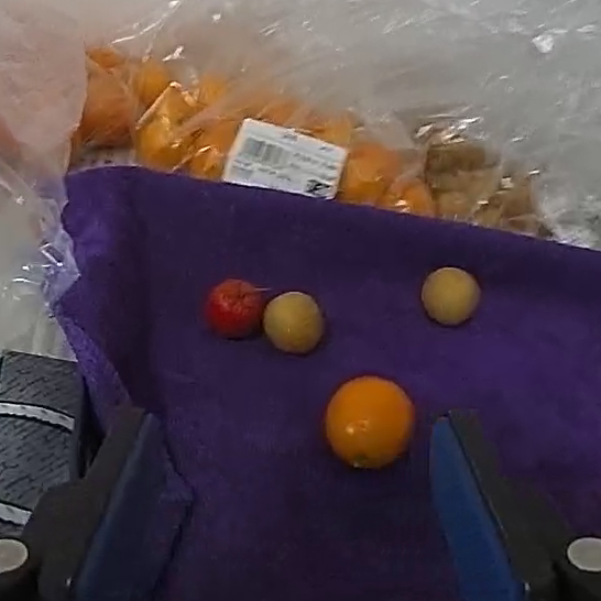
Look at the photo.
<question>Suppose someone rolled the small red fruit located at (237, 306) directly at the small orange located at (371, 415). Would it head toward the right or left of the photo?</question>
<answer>right</answer>
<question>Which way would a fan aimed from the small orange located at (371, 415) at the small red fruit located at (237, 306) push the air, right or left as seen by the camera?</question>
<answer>left</answer>
